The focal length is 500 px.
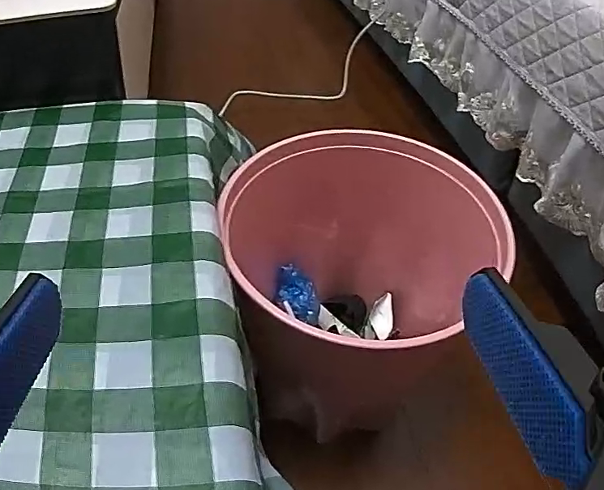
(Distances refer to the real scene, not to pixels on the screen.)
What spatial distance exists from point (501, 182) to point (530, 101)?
174mm

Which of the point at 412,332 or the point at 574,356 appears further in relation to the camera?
the point at 412,332

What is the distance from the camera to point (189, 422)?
0.800 feet

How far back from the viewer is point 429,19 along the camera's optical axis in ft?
2.715

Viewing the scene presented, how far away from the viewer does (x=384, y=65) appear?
117.5cm

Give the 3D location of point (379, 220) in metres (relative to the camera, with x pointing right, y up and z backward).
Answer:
(0.084, 0.025, -0.542)

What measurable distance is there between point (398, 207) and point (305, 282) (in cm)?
13.3

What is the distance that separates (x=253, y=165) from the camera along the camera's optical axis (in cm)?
44.7

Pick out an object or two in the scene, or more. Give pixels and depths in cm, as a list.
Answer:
- pink bin [366, 227]: 55.2 cm

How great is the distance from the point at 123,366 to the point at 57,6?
12.76 inches

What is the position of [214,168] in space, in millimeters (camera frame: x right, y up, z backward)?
(-76, 66, -426)

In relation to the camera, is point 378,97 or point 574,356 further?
point 378,97

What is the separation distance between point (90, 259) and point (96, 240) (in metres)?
0.018

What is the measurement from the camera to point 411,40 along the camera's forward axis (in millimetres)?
945

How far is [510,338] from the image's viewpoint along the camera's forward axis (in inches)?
3.73

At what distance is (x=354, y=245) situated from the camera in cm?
57.2

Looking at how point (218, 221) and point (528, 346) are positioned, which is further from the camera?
point (218, 221)

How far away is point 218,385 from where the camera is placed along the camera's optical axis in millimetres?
260
